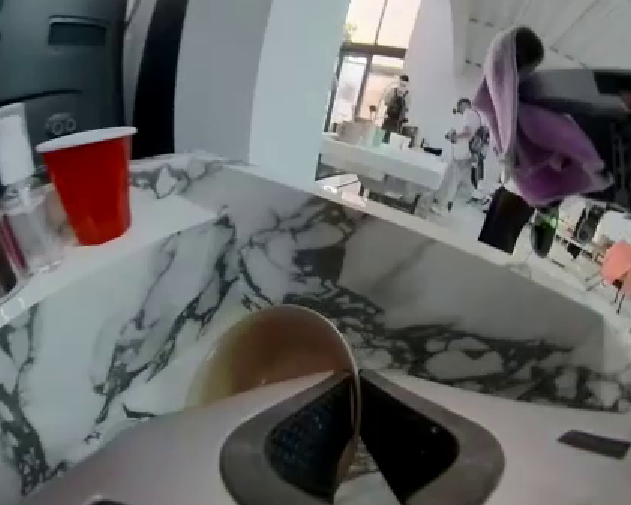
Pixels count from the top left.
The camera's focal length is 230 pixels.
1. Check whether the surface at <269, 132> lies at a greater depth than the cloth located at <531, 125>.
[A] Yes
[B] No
A
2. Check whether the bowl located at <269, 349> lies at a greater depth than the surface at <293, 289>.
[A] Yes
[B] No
B
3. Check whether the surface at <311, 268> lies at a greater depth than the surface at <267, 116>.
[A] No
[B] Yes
A
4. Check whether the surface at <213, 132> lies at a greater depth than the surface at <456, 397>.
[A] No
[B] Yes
B
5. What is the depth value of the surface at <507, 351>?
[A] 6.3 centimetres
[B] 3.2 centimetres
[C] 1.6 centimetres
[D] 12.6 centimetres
D
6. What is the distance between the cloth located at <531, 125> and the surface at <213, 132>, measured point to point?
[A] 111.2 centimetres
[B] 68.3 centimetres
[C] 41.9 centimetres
C
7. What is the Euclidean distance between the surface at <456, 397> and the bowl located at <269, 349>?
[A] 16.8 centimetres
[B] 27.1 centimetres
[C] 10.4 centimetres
C
